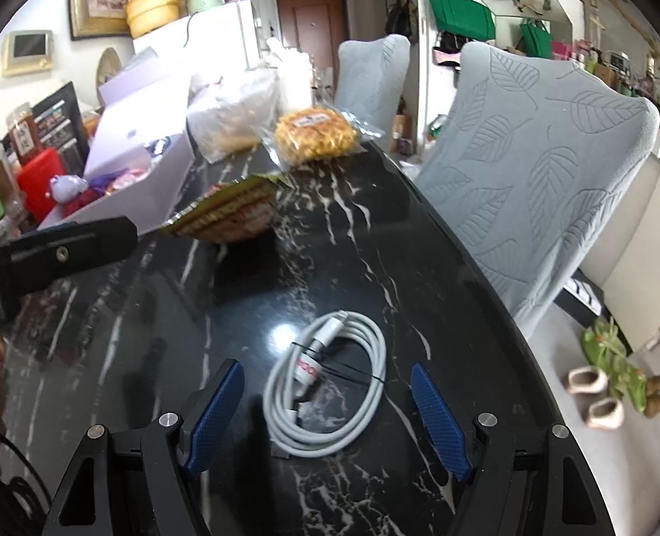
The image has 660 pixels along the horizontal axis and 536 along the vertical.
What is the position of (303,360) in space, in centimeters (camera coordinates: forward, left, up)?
(12.3, 1.2, -4.3)

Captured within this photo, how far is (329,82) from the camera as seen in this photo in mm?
429

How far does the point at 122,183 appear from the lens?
273 millimetres

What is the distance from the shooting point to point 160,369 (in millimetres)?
135

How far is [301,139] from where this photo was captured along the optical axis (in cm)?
27.0

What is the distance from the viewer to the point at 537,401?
0.338 feet

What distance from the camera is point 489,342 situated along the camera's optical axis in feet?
0.439

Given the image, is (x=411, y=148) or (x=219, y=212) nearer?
(x=219, y=212)

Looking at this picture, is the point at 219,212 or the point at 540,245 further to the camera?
the point at 540,245

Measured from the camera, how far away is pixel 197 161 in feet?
1.266

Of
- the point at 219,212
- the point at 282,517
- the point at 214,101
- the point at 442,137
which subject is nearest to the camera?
the point at 282,517

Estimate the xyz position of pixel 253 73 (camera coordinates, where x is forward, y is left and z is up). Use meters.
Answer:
(0.352, 0.121, 0.316)

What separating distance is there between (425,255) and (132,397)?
0.711 feet

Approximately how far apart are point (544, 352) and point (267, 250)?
1.169 m

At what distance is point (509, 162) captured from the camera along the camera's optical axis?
354mm

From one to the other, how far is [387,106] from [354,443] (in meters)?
0.693

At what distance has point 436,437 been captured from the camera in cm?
7.2

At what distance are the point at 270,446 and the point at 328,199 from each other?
208 millimetres

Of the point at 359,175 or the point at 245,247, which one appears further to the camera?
the point at 359,175

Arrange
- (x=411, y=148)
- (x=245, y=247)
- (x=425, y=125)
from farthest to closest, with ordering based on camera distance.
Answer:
(x=411, y=148) > (x=425, y=125) > (x=245, y=247)

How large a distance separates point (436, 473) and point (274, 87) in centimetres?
47.9

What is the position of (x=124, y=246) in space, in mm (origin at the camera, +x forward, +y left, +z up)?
(91, 85, 11)

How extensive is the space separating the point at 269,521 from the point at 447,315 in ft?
0.469
